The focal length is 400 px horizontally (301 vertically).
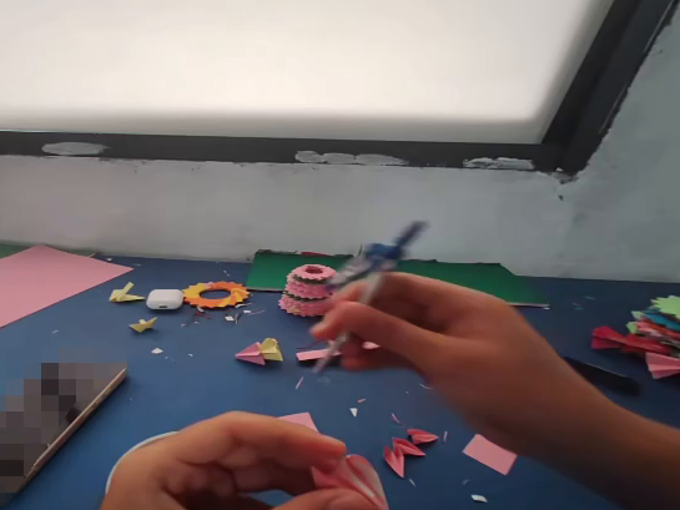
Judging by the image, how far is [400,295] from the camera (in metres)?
0.203

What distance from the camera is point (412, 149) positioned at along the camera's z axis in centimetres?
61.1

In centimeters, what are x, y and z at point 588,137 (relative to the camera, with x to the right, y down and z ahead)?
(30.8, -19.5, 63.9)

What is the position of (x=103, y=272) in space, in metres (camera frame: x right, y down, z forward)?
(-0.347, 0.031, 0.538)

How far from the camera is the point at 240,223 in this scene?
0.639 meters

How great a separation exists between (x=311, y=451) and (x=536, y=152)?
64.3 centimetres

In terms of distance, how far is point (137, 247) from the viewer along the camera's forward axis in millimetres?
633

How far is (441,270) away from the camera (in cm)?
69.8

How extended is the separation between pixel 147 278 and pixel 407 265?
0.407 metres

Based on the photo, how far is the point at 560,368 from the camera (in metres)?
0.172

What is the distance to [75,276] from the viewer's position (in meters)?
0.511

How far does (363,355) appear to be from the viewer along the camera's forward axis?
0.196 metres

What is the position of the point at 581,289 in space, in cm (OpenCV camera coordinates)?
(34.5, 7.4, 68.9)

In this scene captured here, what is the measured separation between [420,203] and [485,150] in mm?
118

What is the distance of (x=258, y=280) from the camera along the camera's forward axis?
56.4cm
